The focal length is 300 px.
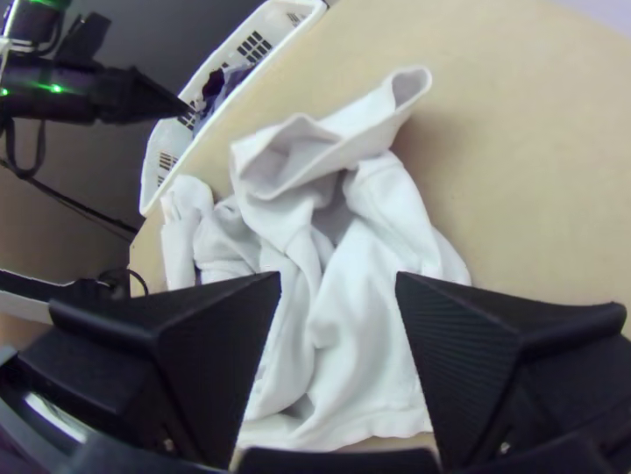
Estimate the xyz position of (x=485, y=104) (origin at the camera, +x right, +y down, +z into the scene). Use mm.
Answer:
(140, -107, 201)

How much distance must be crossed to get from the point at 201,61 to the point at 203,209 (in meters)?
1.038

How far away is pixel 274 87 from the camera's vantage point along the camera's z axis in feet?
1.329

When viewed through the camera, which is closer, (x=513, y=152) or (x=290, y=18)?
(x=513, y=152)

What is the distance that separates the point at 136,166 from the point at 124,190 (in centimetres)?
11.1

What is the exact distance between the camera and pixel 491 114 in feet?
0.646

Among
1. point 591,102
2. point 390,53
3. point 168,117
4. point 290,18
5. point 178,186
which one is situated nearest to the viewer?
point 591,102

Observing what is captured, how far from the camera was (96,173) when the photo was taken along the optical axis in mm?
952

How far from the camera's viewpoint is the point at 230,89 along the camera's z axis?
60.7 cm

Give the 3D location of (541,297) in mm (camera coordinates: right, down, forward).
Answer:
(137, 42, 145)

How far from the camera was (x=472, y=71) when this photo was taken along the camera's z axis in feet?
0.706

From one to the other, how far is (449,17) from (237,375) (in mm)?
372

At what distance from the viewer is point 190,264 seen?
0.952ft

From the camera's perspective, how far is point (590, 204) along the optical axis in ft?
0.444

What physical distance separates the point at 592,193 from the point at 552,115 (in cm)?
7.1

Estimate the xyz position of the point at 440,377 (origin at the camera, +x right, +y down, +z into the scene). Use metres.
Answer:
(0.032, 0.039, 0.070)

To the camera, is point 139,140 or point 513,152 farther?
point 139,140

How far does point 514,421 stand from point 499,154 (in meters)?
0.203

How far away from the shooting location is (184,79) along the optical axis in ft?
3.428

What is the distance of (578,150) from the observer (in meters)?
0.146

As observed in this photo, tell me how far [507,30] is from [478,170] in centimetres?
16.9

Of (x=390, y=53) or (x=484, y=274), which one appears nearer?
(x=484, y=274)

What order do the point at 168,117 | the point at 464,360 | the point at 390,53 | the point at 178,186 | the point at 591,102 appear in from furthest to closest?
the point at 178,186, the point at 390,53, the point at 168,117, the point at 591,102, the point at 464,360
